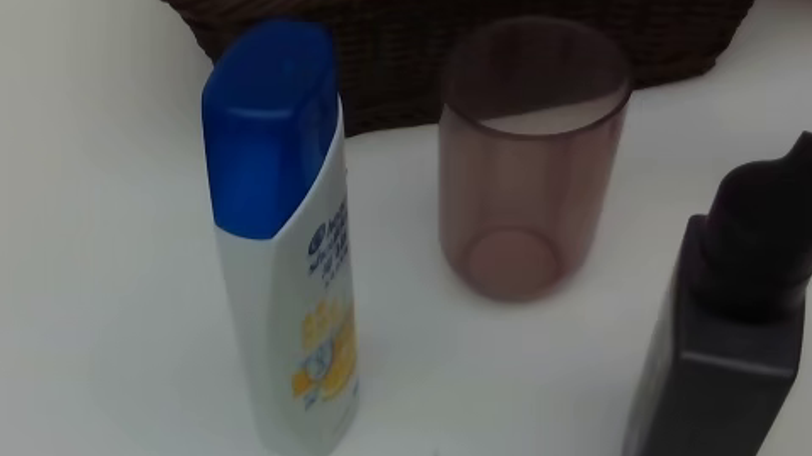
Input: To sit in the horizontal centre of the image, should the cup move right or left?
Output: left
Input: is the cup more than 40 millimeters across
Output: yes
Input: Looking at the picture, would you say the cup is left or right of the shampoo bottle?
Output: right
